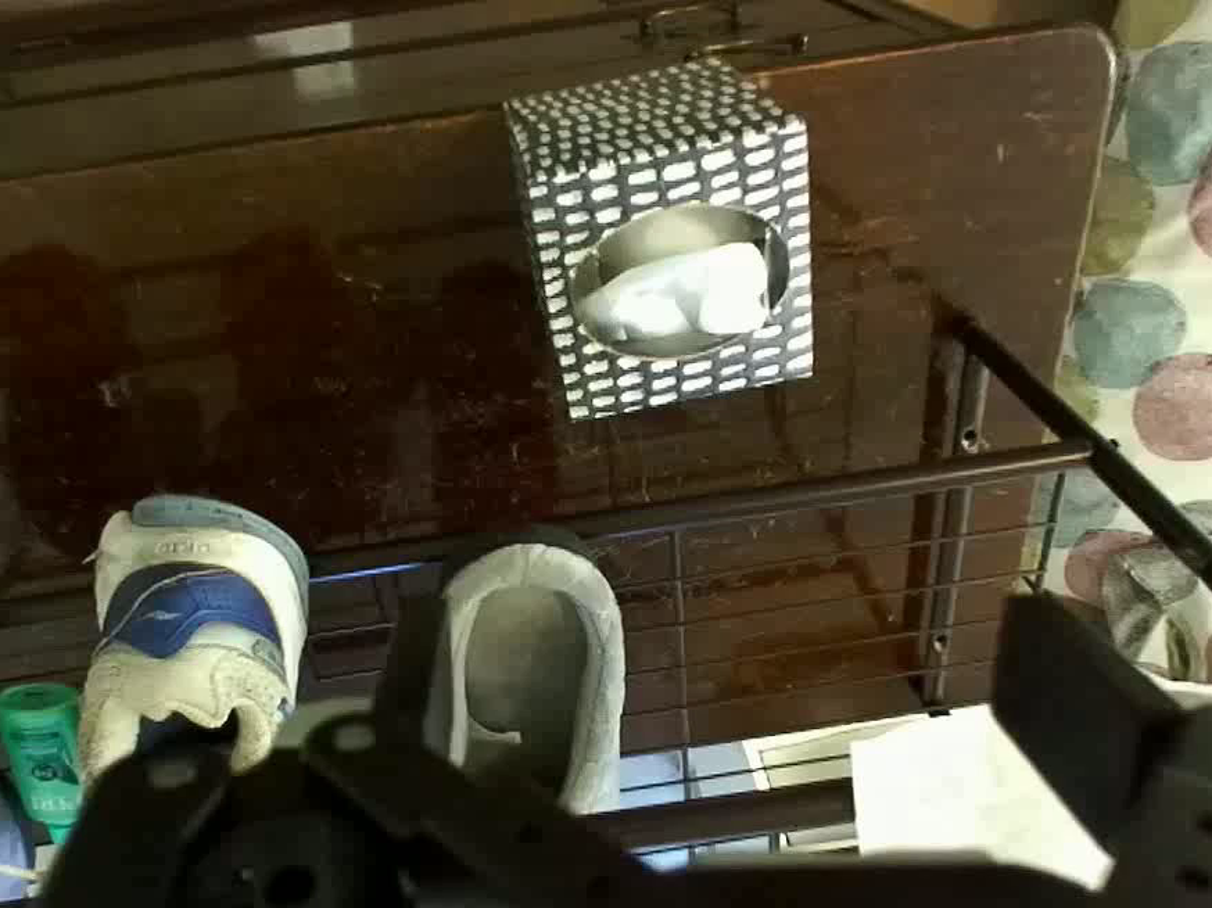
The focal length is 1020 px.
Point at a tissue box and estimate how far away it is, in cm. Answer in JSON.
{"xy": [658, 154], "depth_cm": 39.9}
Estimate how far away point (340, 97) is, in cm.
58.9
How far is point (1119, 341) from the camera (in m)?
1.112
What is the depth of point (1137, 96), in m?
0.976
